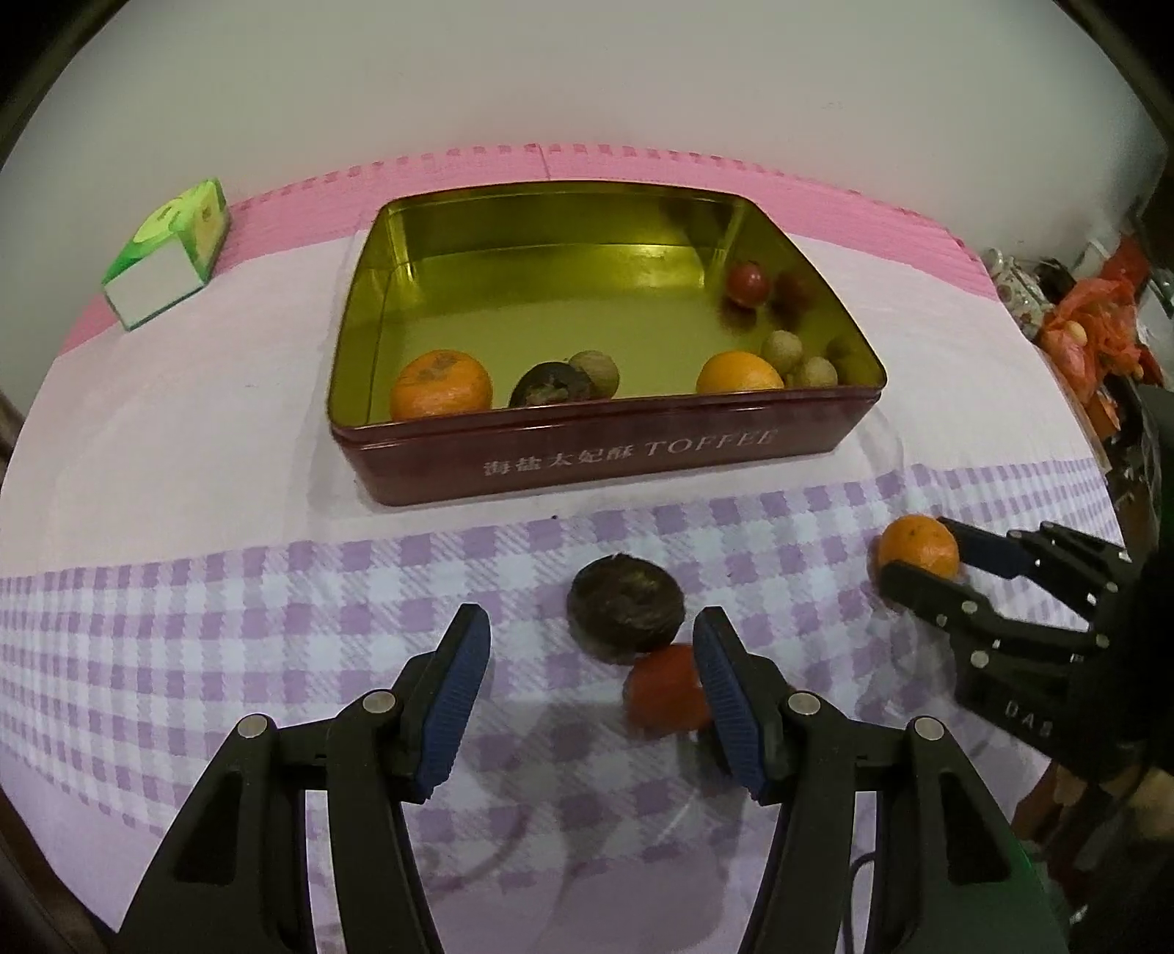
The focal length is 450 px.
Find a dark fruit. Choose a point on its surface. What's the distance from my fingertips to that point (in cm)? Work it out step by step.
Where the fingertips would meet: pixel (588, 614), depth ≈ 13.1 cm
Dark fruit: pixel (625, 607), depth ≈ 13.8 cm
Forward = object depth - fingertip depth = 13.8 - 13.1 = 0.7 cm
Right of the fingertips ≈ 1.2 cm
Down from the fingertips ≈ 0.0 cm
Distance = √(forward² + right² + down²) = √(0.7² + 1.2² + 0.0²) = 1.4 cm
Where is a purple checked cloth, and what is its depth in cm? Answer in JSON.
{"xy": [544, 787], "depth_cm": 13.0}
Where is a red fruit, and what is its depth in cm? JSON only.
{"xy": [662, 690], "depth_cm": 12.9}
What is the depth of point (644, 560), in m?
0.156
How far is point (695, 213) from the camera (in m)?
0.247
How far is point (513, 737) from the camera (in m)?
0.137
